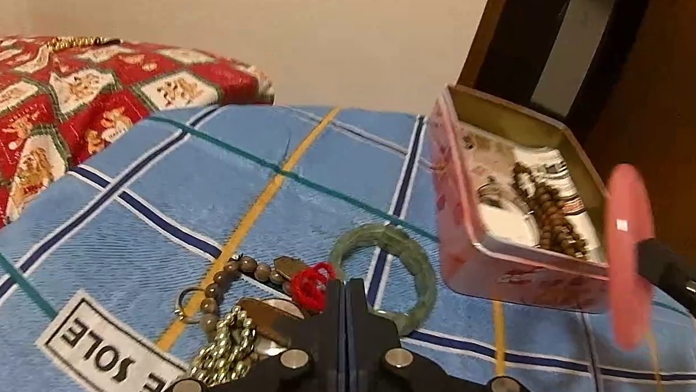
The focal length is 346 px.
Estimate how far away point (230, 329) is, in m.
0.130
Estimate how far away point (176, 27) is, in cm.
115.9
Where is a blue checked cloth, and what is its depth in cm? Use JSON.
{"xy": [168, 195], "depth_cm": 17.9}
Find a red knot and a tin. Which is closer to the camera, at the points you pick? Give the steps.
Red knot: at (310, 281), depth ≈ 15.2 cm
Tin: at (454, 195), depth ≈ 20.4 cm
Comparison: 15.2 < 20.4
Answer: red knot
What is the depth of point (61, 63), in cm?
29.8
